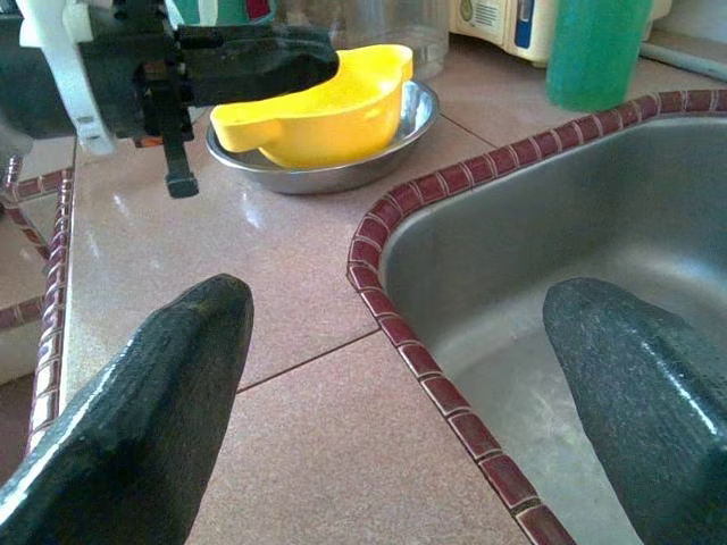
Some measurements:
The shallow steel dish at [399, 143] has a depth from the camera of 11 inches.
The point at [166, 275] has a depth from the camera of 10 inches.
The point at [40, 376] has a depth from the camera of 9 inches.
